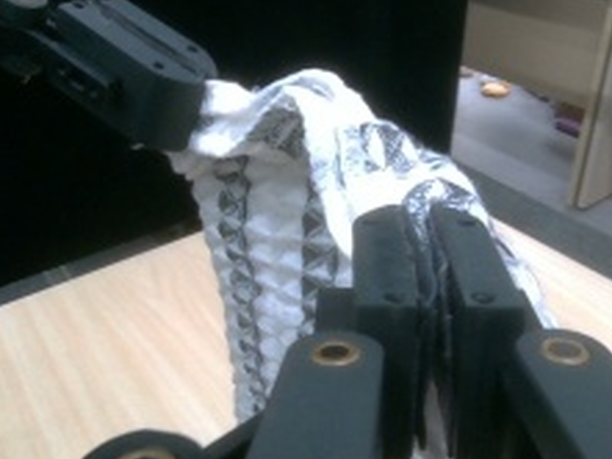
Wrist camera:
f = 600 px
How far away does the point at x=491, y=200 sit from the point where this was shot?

75.7 in

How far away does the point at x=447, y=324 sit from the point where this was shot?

3.3 in

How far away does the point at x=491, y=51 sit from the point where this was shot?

76.0 in

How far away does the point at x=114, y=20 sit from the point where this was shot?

6.2 in

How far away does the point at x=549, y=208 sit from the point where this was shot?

73.2 in

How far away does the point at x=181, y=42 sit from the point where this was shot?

6.2 in

